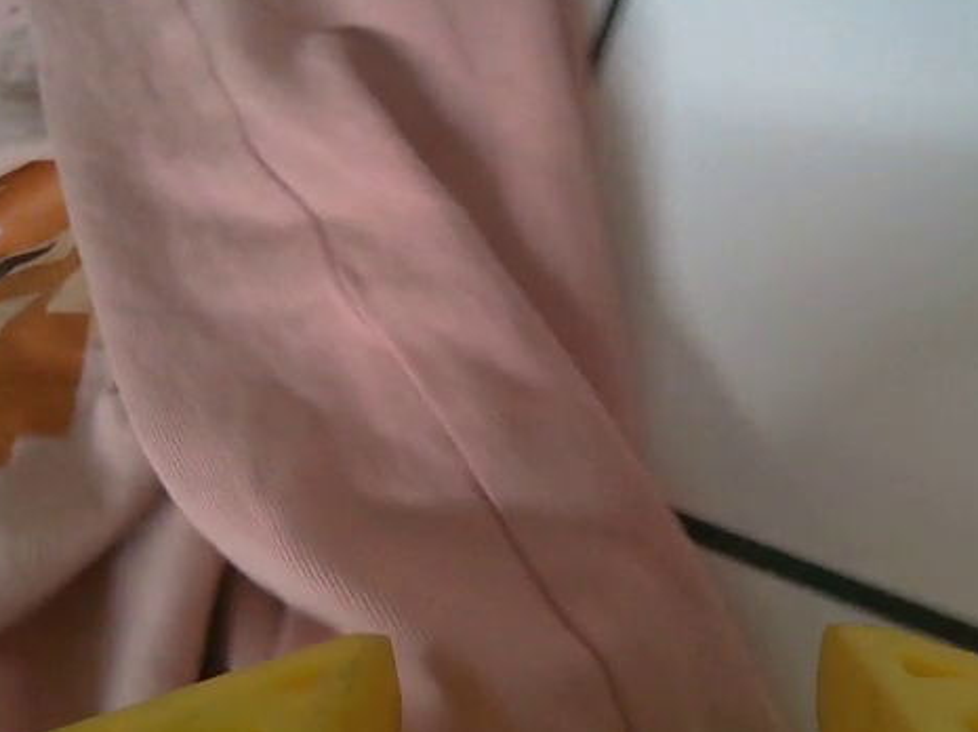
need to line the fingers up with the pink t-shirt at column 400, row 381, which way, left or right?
left
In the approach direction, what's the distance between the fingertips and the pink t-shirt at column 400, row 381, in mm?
approximately 47 millimetres
